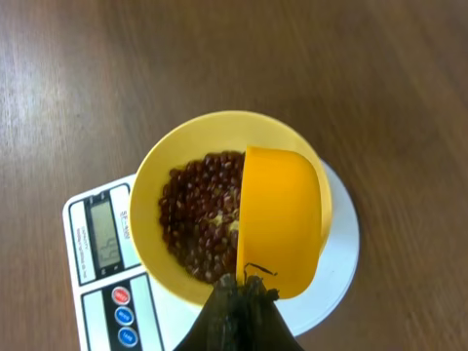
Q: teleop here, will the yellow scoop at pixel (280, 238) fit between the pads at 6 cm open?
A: Yes
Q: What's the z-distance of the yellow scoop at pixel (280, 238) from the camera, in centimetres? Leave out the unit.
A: 10.9
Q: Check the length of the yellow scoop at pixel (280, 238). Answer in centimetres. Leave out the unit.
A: 5.1
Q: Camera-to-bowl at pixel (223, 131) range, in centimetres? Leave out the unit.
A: 21.7
